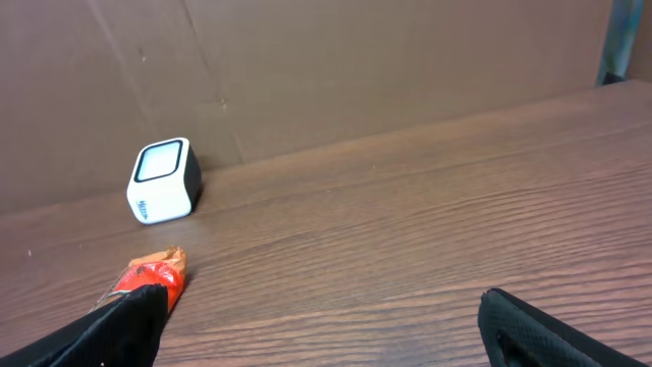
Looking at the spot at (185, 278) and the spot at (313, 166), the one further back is the spot at (313, 166).
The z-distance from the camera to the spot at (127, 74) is 566 mm.
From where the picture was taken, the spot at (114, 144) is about 626 mm away.
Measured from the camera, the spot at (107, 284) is 405 mm away.
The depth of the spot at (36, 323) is 372 mm.
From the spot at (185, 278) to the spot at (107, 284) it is 111 mm.
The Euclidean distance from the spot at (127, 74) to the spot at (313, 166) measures 358 mm.
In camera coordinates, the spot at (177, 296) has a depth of 353 mm.
